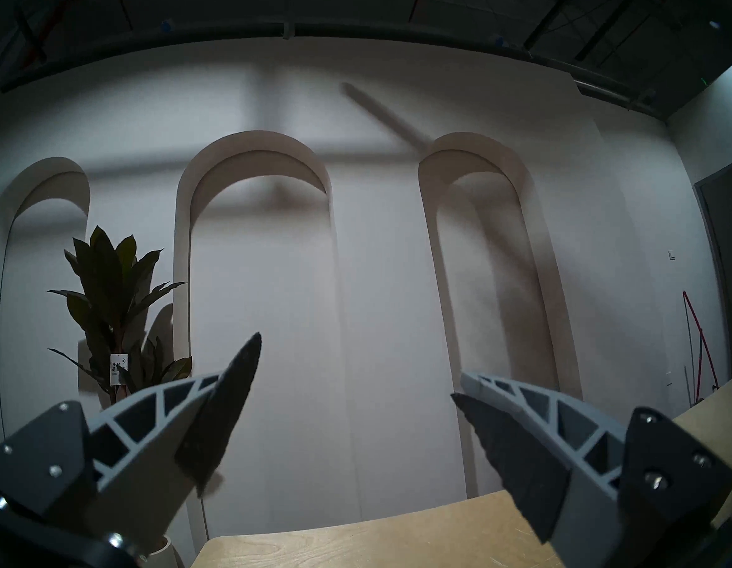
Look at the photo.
<question>Give me the depth of the spot at pixel (229, 178). Measure in feet. Digits only.</question>
<answer>5.6</answer>
<question>i need the depth for the wooden table seen at (371, 559)
Measure in feet. Digits only. (Use can't see it if it's out of view.)</question>
<answer>0.9</answer>
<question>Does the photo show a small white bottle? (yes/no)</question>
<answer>No.</answer>
